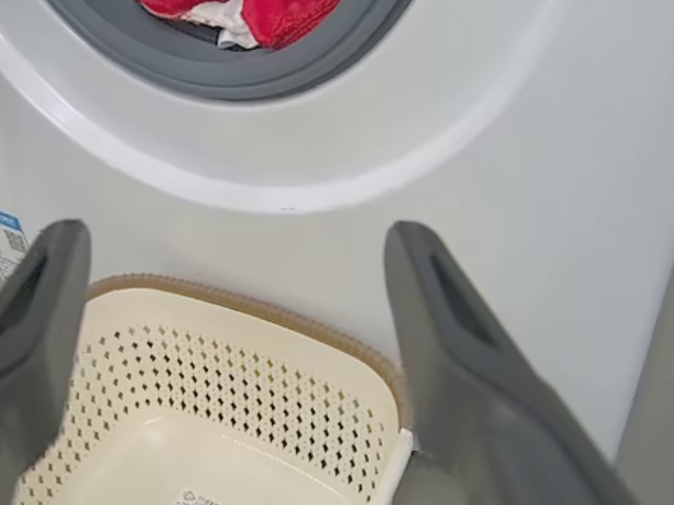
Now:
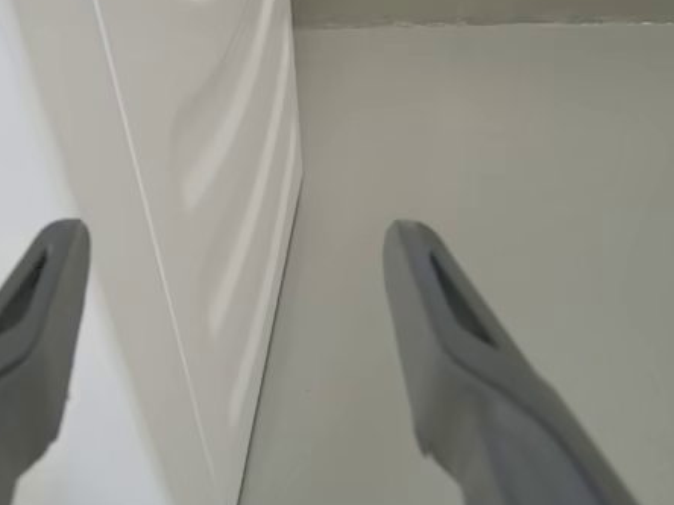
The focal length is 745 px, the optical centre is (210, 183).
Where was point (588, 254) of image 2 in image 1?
out of view
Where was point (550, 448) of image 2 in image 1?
on the gripper
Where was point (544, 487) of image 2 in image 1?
on the gripper
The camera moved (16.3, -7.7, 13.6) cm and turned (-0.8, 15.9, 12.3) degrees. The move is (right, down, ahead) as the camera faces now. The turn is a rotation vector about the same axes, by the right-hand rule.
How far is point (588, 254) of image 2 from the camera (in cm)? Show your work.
Match in image 1: out of view, so can't triangulate
Depth: about 67.9 cm
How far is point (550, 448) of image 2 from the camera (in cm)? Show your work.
Match in image 1: it moves with the camera, so can't triangulate
Depth: about 7.1 cm
